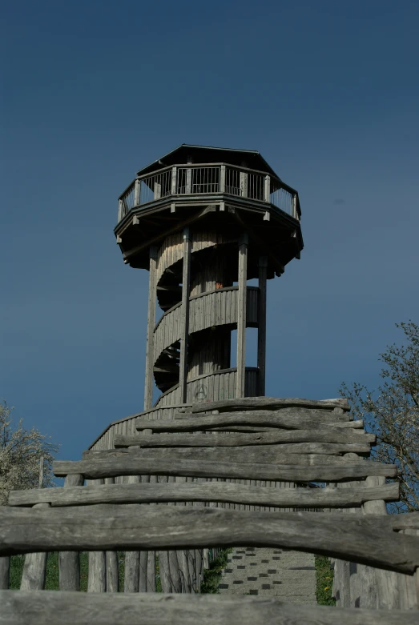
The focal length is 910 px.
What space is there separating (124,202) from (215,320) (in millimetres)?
4969

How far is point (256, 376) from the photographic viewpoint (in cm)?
2330

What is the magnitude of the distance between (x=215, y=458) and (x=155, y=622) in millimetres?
4485

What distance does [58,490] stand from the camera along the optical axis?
5.72m

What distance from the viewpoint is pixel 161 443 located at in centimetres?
891

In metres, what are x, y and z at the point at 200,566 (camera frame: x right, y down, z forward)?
(-0.12, 3.54, 12.62)

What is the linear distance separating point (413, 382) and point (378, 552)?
17708 millimetres

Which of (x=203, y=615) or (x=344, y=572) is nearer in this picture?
(x=203, y=615)

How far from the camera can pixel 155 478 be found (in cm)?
930

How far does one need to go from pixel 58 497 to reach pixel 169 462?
153cm

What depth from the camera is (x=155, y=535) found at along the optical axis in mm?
4246

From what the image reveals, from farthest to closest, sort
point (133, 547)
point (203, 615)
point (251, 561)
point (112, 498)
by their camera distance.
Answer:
point (251, 561), point (112, 498), point (133, 547), point (203, 615)

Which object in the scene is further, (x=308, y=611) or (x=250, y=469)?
(x=250, y=469)

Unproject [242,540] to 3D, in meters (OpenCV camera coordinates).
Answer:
(0.15, 1.07, 4.25)

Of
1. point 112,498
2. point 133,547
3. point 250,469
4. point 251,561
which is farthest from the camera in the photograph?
point 251,561

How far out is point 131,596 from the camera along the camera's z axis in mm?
3697

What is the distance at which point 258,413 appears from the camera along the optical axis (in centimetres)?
1005

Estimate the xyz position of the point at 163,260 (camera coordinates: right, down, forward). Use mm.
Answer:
(-1250, -1401, 24375)

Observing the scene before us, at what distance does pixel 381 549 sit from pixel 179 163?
70.4 ft

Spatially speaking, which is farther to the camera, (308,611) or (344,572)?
(344,572)

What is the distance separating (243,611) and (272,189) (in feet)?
68.9

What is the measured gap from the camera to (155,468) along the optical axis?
7.14m

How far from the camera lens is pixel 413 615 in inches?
141
